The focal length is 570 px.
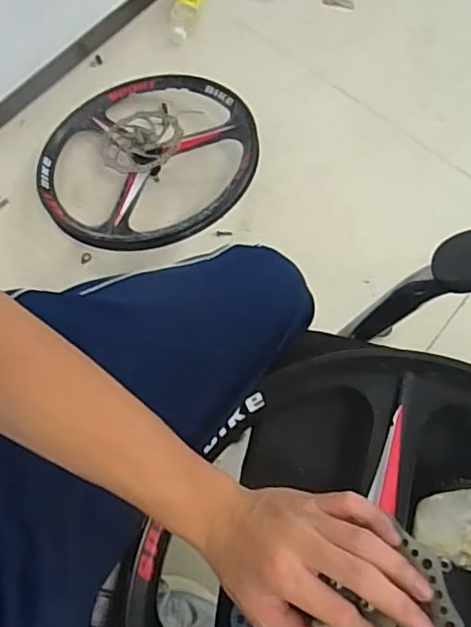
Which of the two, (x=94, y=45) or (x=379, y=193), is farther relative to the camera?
(x=94, y=45)

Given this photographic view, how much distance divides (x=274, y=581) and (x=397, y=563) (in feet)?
0.244

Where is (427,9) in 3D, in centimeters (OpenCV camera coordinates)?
(45.0, -71.3, 135.6)

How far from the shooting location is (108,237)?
0.997 m

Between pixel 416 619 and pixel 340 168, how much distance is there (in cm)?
93.5

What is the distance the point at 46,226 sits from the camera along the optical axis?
43.44 inches

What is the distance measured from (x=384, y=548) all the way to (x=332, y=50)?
1.189 meters

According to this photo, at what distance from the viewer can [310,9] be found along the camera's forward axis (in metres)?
1.328

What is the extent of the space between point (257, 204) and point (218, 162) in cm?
14.1

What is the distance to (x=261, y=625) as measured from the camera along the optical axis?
14.33 inches

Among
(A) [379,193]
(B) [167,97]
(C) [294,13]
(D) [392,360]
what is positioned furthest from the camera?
(C) [294,13]

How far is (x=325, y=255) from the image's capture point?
1103 millimetres

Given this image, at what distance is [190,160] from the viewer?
1.211m

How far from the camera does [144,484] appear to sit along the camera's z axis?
373 millimetres

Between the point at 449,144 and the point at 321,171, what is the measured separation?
30.1cm

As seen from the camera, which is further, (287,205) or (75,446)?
(287,205)

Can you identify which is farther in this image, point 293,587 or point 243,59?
point 243,59

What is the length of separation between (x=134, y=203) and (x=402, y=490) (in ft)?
2.402

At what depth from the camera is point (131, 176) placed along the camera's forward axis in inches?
40.40

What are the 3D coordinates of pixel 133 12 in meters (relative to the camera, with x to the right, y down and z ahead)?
(-0.226, -0.666, 1.294)

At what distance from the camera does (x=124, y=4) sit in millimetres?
1270

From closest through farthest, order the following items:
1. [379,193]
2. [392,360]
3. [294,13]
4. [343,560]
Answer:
[343,560], [392,360], [379,193], [294,13]

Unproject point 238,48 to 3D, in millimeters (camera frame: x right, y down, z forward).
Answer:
(8, -581, 1275)
